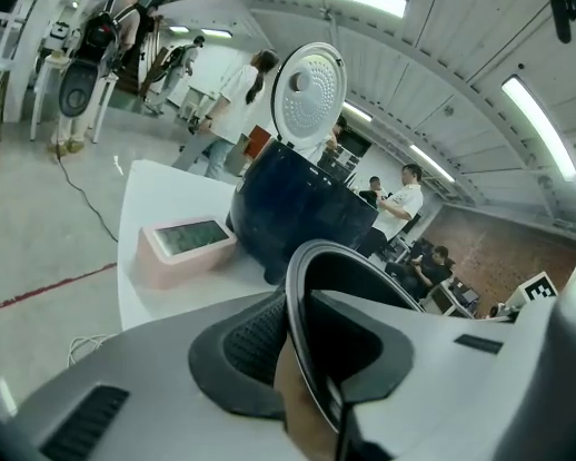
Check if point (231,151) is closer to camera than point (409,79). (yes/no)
no

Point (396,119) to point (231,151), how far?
3.52 m

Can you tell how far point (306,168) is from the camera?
0.22 m

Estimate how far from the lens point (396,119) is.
2.73 m

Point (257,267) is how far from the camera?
0.32 m

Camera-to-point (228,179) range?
2.58 m

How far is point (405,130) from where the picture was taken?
2.74 m

